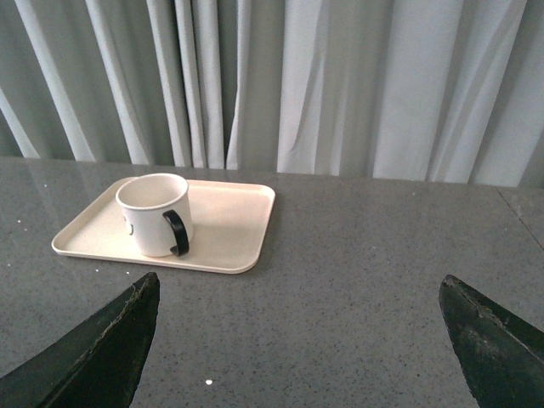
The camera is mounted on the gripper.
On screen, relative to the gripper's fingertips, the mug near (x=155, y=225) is higher.
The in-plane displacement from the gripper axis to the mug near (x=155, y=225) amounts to 0.160m to the left and 0.170m down.
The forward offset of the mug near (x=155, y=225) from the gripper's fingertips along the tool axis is 0.292m.
